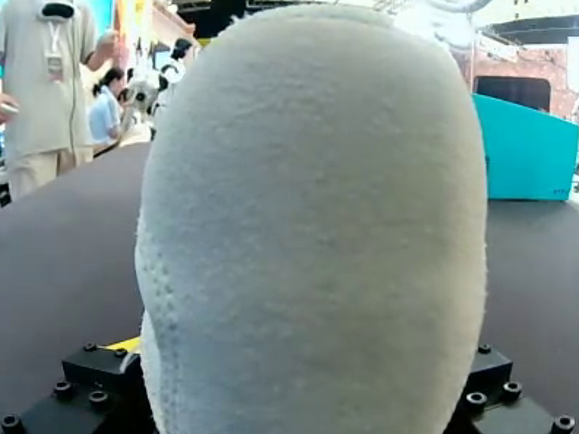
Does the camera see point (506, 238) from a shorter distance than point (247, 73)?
no
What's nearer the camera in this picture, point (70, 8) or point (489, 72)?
point (70, 8)
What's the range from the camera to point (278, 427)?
4.1 cm
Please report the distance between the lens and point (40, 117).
71.2 cm
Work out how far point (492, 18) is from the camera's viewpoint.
418.4 cm
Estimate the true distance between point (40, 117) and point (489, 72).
670.4 cm
